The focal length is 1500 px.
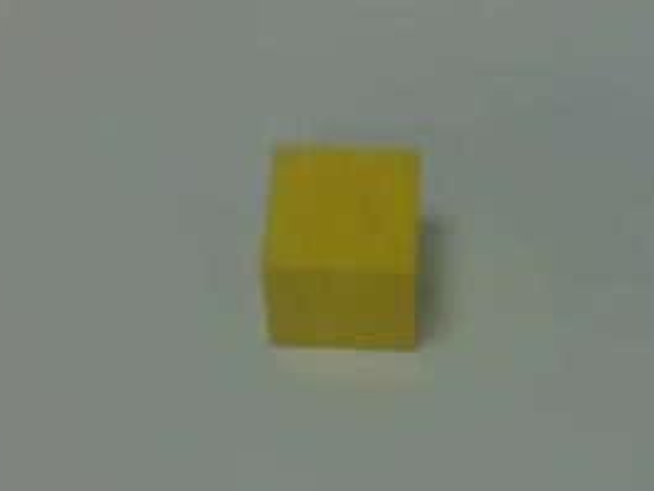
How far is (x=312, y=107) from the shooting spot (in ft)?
1.51

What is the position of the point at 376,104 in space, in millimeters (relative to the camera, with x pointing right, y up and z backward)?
(15, 43, -461)

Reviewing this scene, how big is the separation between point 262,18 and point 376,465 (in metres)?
0.17

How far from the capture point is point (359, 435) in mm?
391

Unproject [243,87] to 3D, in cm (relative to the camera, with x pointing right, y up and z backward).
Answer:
(-2.6, 4.9, -46.6)

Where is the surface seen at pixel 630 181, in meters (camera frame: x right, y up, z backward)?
(0.090, 0.019, -0.440)

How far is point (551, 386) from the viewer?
0.40 m

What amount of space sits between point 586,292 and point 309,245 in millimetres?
85

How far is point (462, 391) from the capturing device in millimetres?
398

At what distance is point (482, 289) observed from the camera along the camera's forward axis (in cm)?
41.8

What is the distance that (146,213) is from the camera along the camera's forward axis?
437 mm

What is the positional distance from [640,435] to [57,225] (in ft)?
0.57

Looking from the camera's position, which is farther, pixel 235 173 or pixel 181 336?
pixel 235 173

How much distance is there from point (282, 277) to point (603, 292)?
0.10 metres

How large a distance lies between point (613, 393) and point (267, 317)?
0.309ft

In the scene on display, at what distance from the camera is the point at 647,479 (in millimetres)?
381

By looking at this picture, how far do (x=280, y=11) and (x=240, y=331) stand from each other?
0.409ft

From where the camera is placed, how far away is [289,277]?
1.258ft

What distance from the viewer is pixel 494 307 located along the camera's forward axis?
0.41 m
